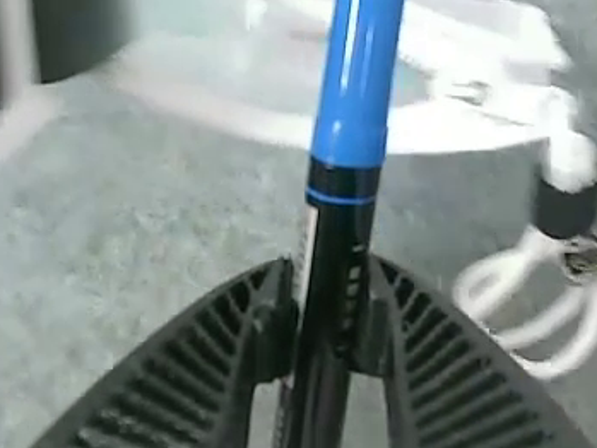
[INFO] measured distance the blue-capped marker at (346, 125) to the spot at (348, 257): 21 mm
[INFO] Euclidean the spot at (565, 41)–the spot at (55, 132): 256 mm
[INFO] greater camera distance (the spot at (137, 125), the blue-capped marker at (346, 125)): the spot at (137, 125)
[INFO] depth to the spot at (567, 324): 283 mm
[INFO] the spot at (55, 132) depth from viewpoint: 403 mm
[INFO] line length the spot at (567, 324) to the spot at (230, 147): 171 mm
[INFO] the spot at (230, 147) distance from lens: 364 mm
[INFO] which farther the spot at (348, 257) vs the spot at (565, 41): the spot at (565, 41)
